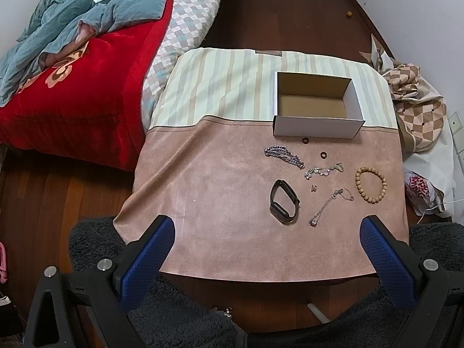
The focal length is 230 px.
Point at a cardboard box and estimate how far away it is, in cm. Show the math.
Location: (312, 104)
Edge pixels: (274, 103), (360, 106)
Apparent span = √((360 − 274)² + (106 − 103)²) = 86 px
True span ≈ 19.0 cm
Distance = focal length × true span / apparent span = 230 × 19.0 / 86 = 50.8 cm
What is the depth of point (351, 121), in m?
0.416
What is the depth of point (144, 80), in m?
0.481
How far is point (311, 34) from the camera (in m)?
1.380
